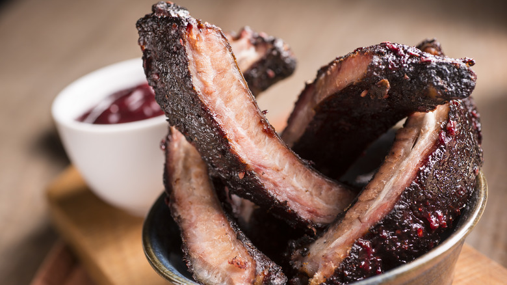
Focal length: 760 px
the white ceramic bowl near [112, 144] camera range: 41.6cm.
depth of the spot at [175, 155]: 34.2cm.
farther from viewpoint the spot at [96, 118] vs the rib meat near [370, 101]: The spot at [96, 118].
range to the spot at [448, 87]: 29.0cm.
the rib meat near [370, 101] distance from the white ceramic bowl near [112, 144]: 16.0cm.
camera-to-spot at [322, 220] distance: 32.1cm.
